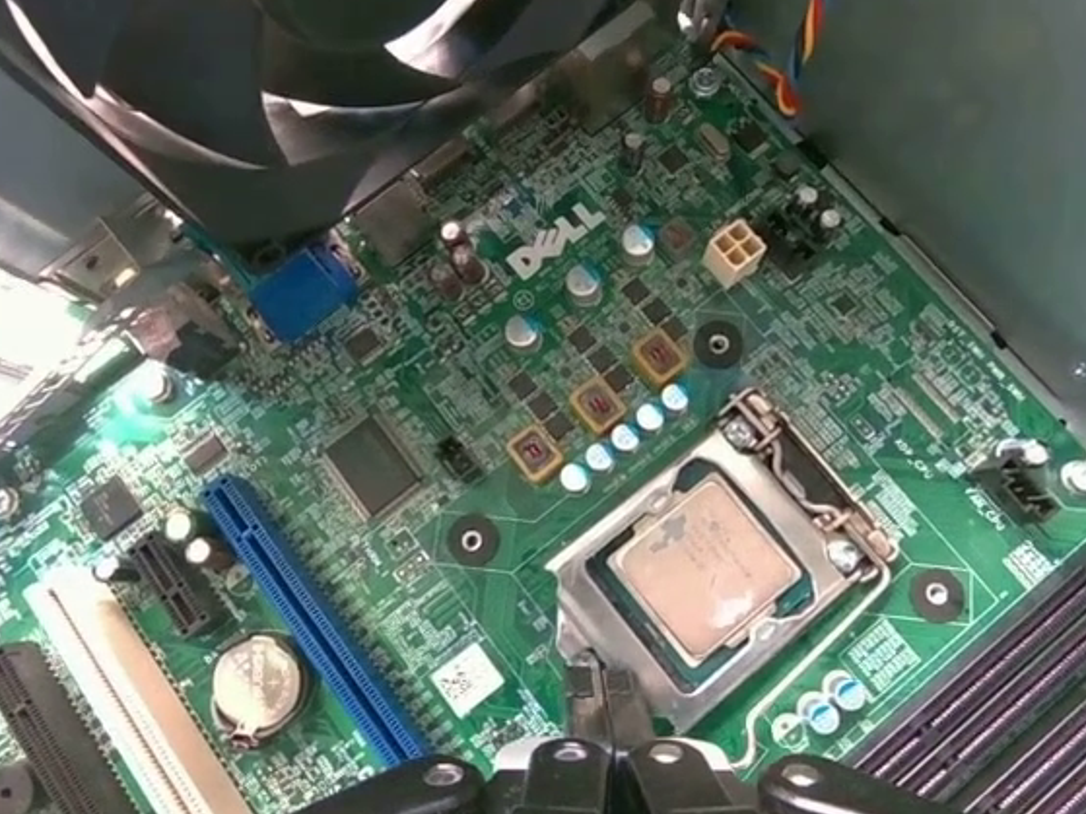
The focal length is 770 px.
The fan sits 10.2 cm from the camera.
The coin battery is approximately 2.3 cm in width.
The camera is separated from the cpu by 16.4 cm.
